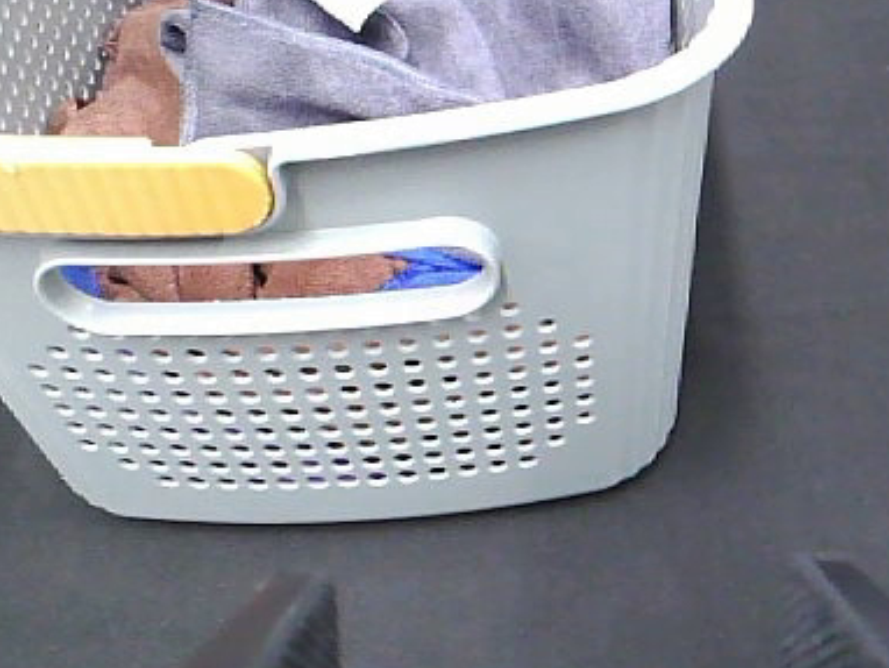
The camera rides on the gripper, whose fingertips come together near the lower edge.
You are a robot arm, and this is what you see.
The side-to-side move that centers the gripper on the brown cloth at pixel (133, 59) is 7 inches to the left.
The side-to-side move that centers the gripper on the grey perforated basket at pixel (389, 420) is 2 inches to the left.
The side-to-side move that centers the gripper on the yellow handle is 5 inches to the left.
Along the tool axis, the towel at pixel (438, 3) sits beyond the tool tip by 15 inches.
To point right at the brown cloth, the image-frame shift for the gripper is up.
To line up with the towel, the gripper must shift left.
